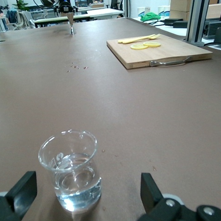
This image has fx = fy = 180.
I want to know how far the spot at (214, 47) is from the camera.
[A] 13.0 centimeters
[B] 58.6 centimeters
[C] 27.6 centimeters
=> [B] 58.6 centimeters
Work out whether the spot at (210, 33) or the spot at (49, 193) is the more distant one.
[A] the spot at (210, 33)
[B] the spot at (49, 193)
=> [A] the spot at (210, 33)
whats closer to the camera the spot at (127, 178) or the spot at (90, 41)
[A] the spot at (127, 178)
[B] the spot at (90, 41)
=> [A] the spot at (127, 178)
Estimate the camera's range to the spot at (86, 92).
[A] 133.0 centimeters
[B] 55.8 centimeters
[C] 36.2 centimeters
[D] 86.2 centimeters
=> [C] 36.2 centimeters
Report the point-to-point distance between the spot at (214, 47) and the spot at (100, 189).
[A] 60.9 centimeters
[B] 237.5 centimeters
[C] 150.9 centimeters
[D] 95.8 centimeters
=> [A] 60.9 centimeters
Need depth of the spot at (100, 189) from the camera.
[A] 10.7 centimeters
[B] 16.9 centimeters
=> [B] 16.9 centimeters
What's the spatial distance between the spot at (49, 193) and the spot at (127, 178)?
[A] 11.5 centimeters
[B] 7.9 centimeters
[C] 16.8 centimeters
=> [B] 7.9 centimeters
